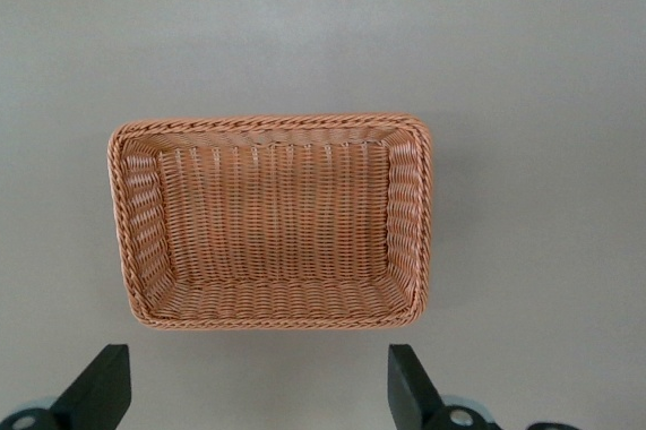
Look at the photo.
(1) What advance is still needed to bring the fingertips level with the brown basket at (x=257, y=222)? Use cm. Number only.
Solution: 37.0
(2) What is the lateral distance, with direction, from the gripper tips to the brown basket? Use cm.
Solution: 2.7 to the left
